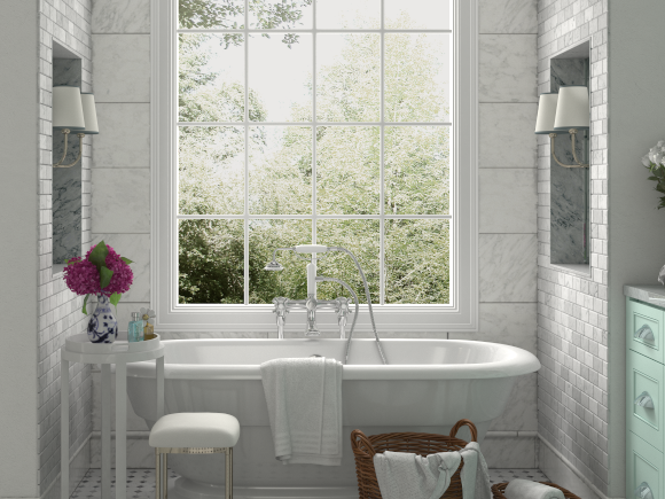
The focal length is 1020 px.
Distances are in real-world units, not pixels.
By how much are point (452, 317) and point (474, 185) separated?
75 centimetres

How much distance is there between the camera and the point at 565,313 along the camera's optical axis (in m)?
5.21

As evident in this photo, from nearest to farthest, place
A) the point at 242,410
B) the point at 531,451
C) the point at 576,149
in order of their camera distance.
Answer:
1. the point at 242,410
2. the point at 576,149
3. the point at 531,451

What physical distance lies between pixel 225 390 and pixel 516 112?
2.31m

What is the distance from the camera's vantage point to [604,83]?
4.52 m

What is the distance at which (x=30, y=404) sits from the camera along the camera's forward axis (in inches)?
175

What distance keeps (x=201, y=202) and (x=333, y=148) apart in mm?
1509

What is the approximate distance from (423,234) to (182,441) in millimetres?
6979

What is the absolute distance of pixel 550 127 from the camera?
5172mm

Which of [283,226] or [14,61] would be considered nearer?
[14,61]

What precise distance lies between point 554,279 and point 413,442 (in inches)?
48.9

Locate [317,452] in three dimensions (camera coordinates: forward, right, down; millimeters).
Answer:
(4572, -71, 898)

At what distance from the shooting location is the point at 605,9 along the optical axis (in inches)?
177

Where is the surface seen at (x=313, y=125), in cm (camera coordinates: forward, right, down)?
(566, -11, -69)

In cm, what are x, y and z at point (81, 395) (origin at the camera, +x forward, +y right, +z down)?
(541, -134, 78)

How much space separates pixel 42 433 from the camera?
14.8 feet

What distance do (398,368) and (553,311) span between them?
1.19 m

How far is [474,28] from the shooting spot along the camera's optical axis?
5645 mm

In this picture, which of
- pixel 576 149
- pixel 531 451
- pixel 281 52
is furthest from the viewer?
pixel 281 52

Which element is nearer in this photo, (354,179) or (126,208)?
(126,208)

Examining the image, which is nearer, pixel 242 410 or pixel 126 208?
pixel 242 410

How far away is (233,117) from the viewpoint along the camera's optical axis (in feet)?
35.0

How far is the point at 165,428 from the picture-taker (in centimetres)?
414
